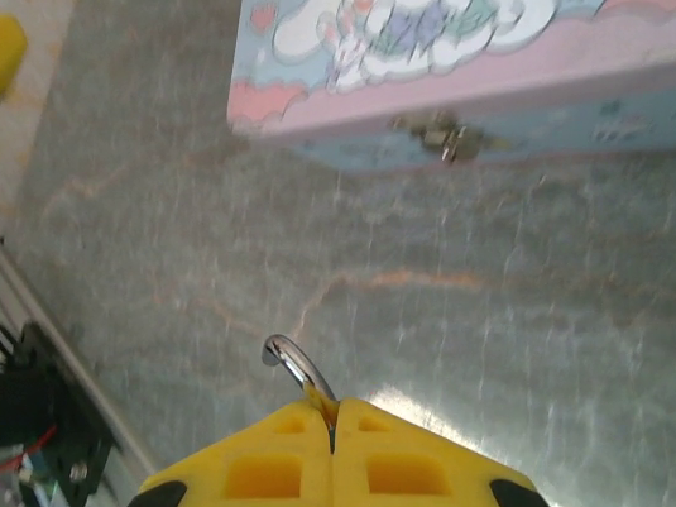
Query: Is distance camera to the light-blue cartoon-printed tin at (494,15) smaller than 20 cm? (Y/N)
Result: Y
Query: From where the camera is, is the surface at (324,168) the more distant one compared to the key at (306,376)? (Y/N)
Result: Y
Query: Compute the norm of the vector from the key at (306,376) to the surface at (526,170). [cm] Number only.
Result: 14.1
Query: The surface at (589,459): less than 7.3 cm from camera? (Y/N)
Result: N
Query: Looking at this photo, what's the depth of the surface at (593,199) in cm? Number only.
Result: 17.7
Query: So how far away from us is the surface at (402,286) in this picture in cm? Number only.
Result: 22.4
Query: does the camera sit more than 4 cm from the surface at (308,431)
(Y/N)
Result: Y
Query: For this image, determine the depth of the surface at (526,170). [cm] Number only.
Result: 19.4
